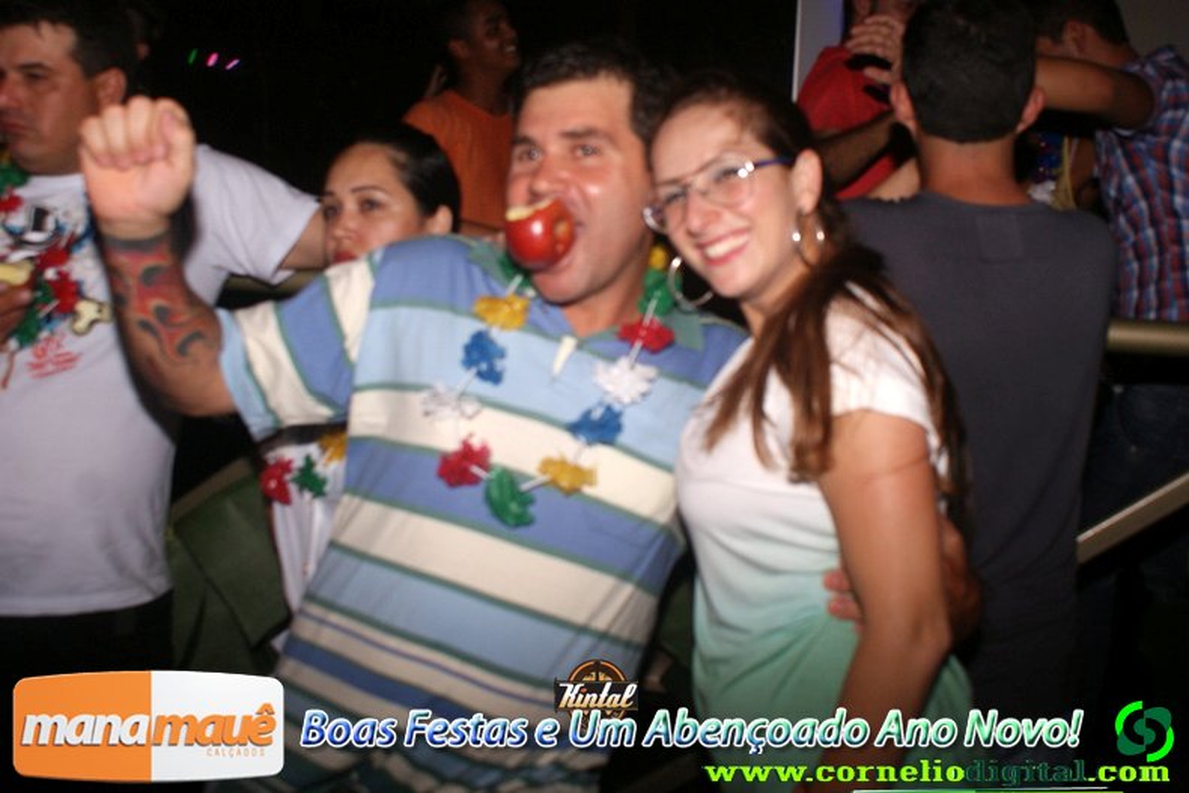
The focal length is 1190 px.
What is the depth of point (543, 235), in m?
1.069
